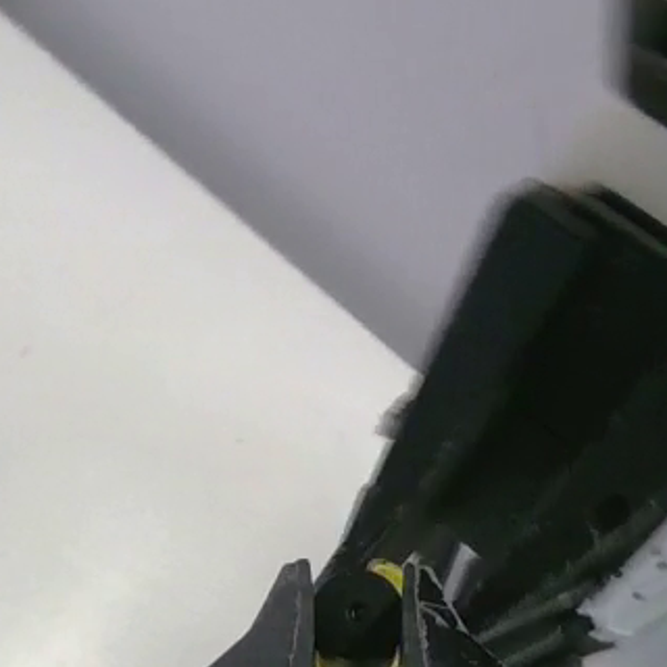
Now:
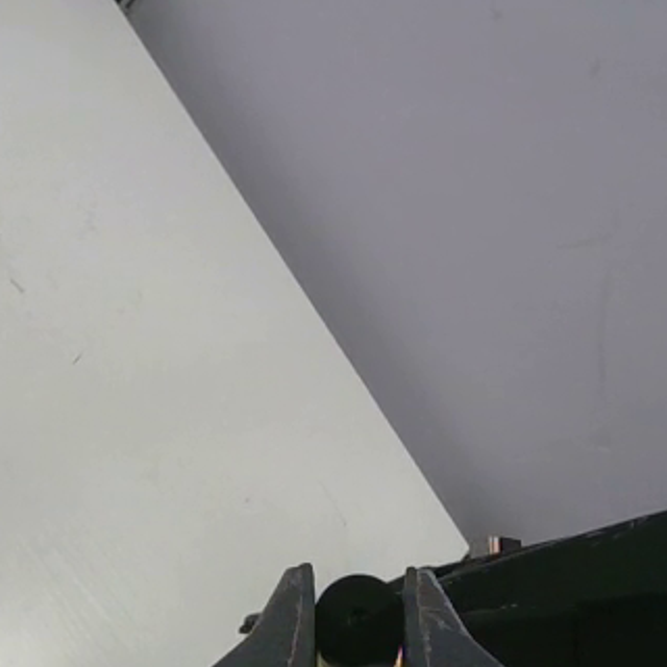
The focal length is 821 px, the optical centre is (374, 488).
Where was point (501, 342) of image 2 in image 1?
[446, 205]
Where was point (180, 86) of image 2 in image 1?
[38, 36]
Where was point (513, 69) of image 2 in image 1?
out of view
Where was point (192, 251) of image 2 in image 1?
[106, 206]
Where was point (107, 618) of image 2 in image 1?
[140, 594]
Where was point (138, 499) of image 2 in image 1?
[133, 471]
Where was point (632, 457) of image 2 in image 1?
hidden
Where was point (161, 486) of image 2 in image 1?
[151, 452]
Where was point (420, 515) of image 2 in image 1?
hidden
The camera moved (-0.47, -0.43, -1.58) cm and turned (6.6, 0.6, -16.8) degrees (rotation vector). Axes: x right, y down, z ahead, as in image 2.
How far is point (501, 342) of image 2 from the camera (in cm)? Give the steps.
Match in image 1: (446, 205)
Lens distortion: small
Without the rotation = (446, 205) rotated by (-6.6, -0.6, 16.8) degrees = (498, 336)
Shift in y = 336 - 342 = -6 px, too small to triangulate
Estimated depth ≈ 81.2 cm
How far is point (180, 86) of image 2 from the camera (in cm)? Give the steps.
Match in image 1: (38, 36)
Lens distortion: small
Without the rotation = (38, 36) rotated by (-6.6, -0.6, 16.8) degrees = (172, 77)
Shift in y = 77 - 86 = -9 px, too small to triangulate
Estimated depth ≈ 86.7 cm
